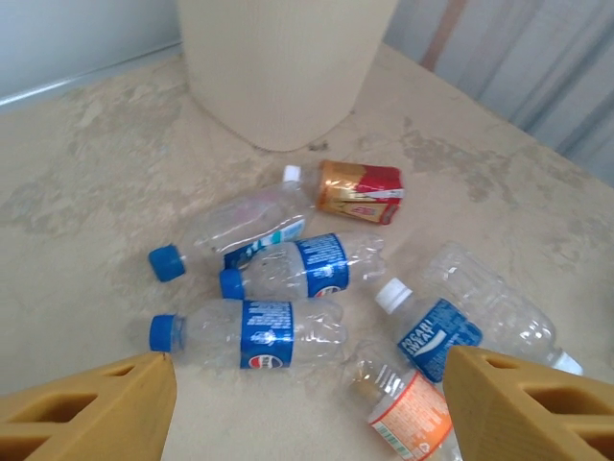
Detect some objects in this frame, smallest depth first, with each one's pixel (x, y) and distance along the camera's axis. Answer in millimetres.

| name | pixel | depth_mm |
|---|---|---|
| plastic bottle | [394, 399] | 275 |
| plastic bottle | [224, 333] | 285 |
| plastic bottle | [424, 329] | 313 |
| plastic bottle | [319, 266] | 332 |
| plastic bottle | [225, 235] | 338 |
| plastic bottle | [454, 272] | 357 |
| beige bin | [279, 75] | 379 |

